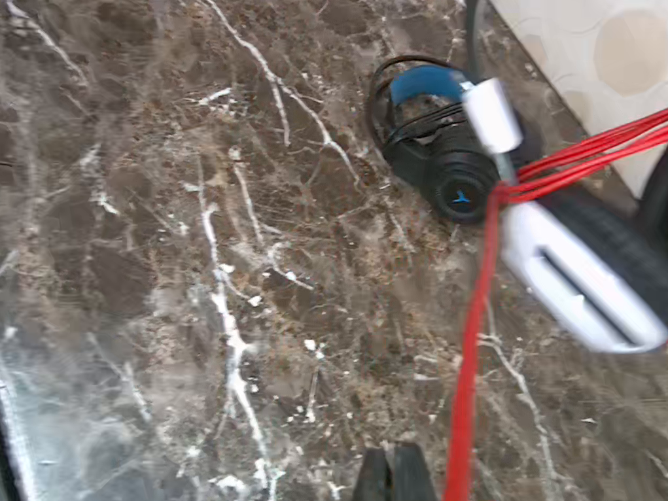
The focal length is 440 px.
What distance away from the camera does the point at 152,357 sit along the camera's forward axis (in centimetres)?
39.1

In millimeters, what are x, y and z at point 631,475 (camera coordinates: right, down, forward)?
(300, 212, 423)

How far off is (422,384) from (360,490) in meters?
0.357

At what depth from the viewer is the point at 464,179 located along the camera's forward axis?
0.423m

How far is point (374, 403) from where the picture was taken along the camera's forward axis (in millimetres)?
407

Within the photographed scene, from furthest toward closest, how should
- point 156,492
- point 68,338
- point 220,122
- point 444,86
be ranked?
point 444,86 → point 220,122 → point 68,338 → point 156,492

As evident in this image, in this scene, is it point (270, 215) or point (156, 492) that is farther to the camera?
point (270, 215)

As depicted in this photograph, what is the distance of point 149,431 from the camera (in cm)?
37.2

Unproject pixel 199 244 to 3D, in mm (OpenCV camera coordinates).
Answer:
(-120, -7, 431)

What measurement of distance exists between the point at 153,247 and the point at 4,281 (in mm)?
107

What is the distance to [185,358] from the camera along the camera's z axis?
0.395 metres

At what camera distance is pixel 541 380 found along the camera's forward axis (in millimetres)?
443

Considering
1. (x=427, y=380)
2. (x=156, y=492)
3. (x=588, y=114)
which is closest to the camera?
(x=156, y=492)

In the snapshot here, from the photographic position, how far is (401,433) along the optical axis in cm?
40.1

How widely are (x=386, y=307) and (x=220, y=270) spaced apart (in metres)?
0.161

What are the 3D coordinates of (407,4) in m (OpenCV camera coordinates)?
(0.109, -0.338, 0.615)

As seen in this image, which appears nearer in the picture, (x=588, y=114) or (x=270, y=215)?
(x=270, y=215)

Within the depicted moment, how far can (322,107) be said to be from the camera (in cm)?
51.6

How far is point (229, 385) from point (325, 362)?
82 millimetres

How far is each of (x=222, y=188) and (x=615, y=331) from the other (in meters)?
0.369

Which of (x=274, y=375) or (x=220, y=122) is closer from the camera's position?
(x=274, y=375)

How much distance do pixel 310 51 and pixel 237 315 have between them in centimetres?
32.0

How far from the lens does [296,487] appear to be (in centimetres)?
37.3
